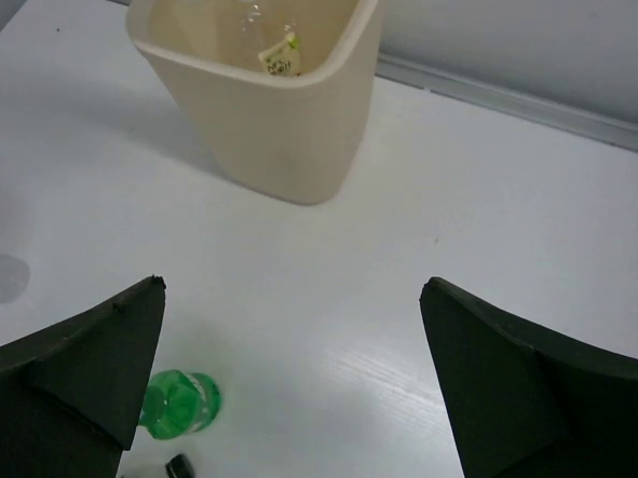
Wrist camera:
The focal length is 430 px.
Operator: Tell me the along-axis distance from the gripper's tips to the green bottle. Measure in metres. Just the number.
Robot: 0.049
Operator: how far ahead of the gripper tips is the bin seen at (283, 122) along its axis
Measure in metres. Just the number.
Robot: 0.233
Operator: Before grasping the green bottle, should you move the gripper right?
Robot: No
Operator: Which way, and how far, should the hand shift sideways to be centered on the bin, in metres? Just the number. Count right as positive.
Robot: -0.010
